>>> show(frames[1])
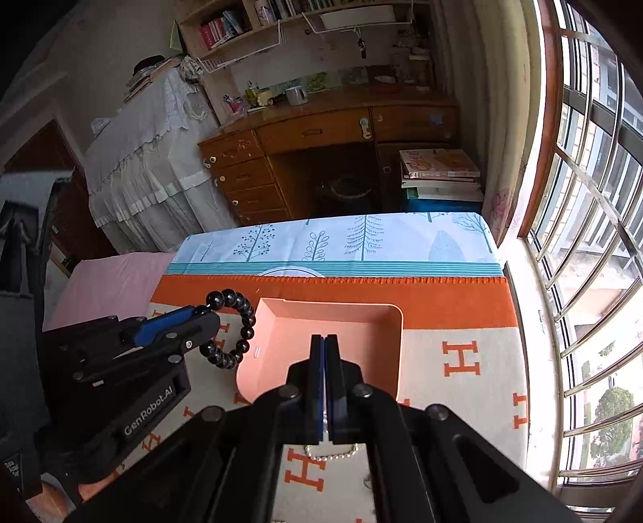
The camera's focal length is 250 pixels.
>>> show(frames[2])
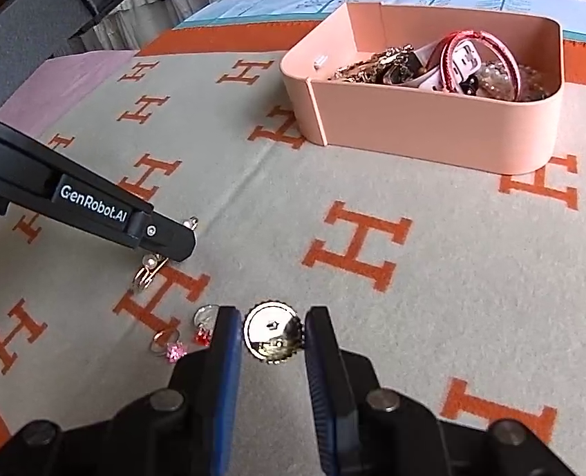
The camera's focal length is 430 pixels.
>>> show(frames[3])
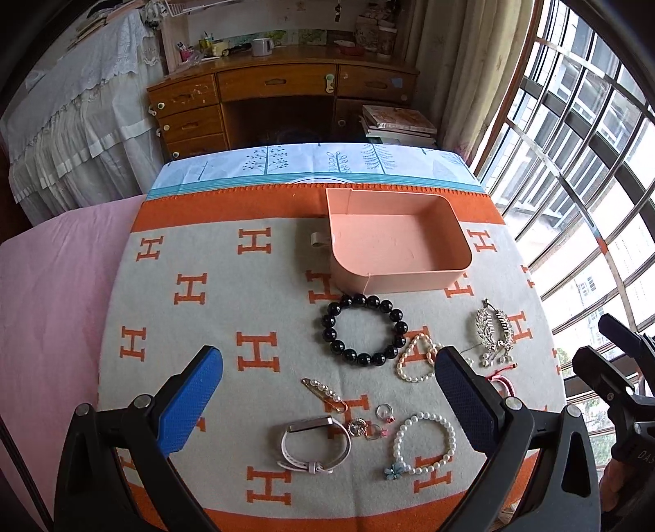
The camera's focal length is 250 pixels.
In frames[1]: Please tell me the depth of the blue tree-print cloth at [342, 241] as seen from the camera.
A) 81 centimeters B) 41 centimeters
B
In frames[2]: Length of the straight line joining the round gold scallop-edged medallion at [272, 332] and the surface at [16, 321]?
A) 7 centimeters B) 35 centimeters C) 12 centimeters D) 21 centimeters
D
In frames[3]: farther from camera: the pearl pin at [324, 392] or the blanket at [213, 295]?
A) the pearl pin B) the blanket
B
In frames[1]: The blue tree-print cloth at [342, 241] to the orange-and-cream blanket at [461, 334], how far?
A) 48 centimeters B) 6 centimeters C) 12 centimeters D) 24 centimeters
D
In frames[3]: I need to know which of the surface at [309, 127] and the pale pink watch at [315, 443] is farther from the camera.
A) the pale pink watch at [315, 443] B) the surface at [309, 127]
B
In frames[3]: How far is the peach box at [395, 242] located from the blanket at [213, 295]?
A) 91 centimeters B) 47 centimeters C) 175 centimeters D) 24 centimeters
D
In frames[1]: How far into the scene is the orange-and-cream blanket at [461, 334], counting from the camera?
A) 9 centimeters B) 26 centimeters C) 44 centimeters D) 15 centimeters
B
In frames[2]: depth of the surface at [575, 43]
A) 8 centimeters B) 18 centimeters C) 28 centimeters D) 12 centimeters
C
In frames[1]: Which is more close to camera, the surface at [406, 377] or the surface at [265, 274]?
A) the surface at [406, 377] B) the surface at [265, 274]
A
